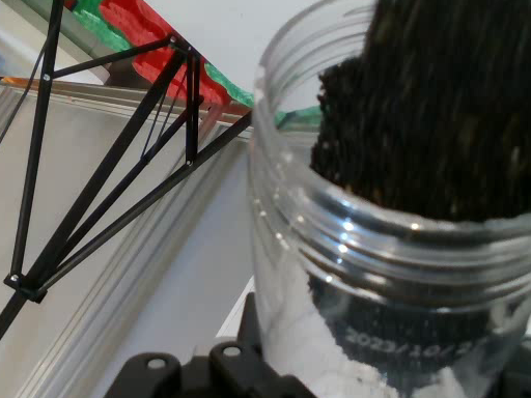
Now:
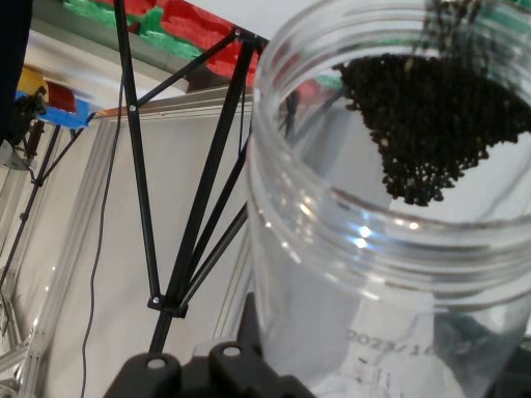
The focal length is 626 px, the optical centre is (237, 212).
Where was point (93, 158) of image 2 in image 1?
out of view
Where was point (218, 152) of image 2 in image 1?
[122, 148]
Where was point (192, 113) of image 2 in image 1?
[102, 107]
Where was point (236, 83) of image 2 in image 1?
[157, 90]
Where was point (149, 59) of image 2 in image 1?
[77, 39]
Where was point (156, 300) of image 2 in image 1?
[14, 277]
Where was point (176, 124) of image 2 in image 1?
[84, 113]
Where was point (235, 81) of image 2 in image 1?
[156, 88]
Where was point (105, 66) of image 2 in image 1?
[28, 32]
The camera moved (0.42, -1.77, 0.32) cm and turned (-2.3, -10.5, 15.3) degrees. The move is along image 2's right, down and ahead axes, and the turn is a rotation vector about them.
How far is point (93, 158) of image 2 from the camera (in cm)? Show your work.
Same point in image 1: out of view, so can't triangulate
Depth by eye ≈ 242.7 cm
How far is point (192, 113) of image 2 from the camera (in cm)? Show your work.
Same point in image 1: (102, 107)
Lens distortion: small
With the camera's turn undone = (102, 107) rotated by (2.3, 10.5, -15.3) degrees = (191, 108)
Disparity in y = 108 - 113 = -5 px, too small to triangulate
Depth by eye ≈ 171.1 cm
